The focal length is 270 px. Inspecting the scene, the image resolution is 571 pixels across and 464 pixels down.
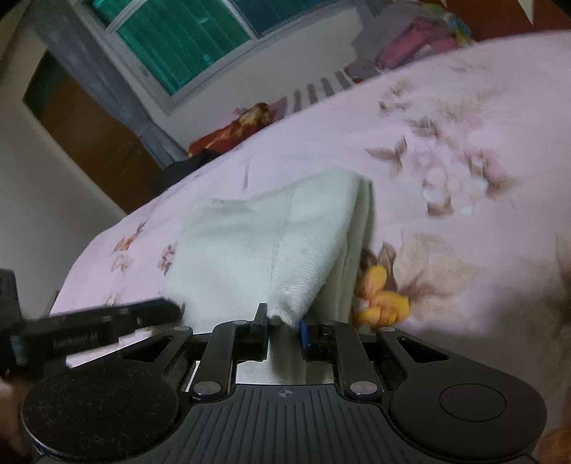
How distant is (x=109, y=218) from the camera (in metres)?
2.337

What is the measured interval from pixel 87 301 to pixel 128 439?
2.061ft

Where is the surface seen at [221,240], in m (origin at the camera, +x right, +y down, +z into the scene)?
(-0.051, -0.006, 0.204)

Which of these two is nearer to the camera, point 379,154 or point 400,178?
point 400,178

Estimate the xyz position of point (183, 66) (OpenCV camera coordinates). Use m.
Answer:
(-0.759, -1.347, 1.520)

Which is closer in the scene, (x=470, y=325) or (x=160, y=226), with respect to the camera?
(x=470, y=325)

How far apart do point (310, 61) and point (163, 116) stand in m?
1.190

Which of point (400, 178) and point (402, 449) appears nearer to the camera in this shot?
point (402, 449)

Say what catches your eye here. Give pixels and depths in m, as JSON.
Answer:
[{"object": "bedsheet", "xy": [464, 125], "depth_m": 0.210}, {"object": "white cloth", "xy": [257, 236], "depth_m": 0.189}]

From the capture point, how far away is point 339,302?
15.3 centimetres

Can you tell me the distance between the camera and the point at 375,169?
0.244 m

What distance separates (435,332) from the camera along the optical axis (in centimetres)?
13.2

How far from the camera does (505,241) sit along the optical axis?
131 mm

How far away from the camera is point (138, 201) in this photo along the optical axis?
7.596 ft

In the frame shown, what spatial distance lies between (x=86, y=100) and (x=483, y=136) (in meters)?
2.568

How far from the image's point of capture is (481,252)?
0.455ft

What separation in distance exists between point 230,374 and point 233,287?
0.350 feet

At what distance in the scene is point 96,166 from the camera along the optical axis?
2.015 metres
